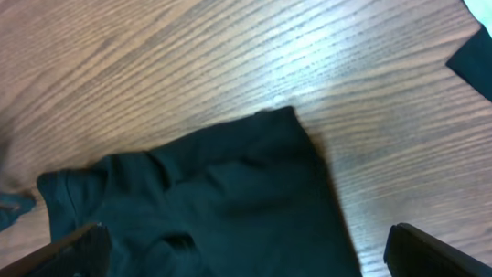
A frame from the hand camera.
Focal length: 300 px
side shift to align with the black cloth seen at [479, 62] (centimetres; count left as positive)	-18.3
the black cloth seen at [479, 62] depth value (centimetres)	23.4
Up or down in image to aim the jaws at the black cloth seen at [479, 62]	up
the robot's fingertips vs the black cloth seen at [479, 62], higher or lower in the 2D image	lower
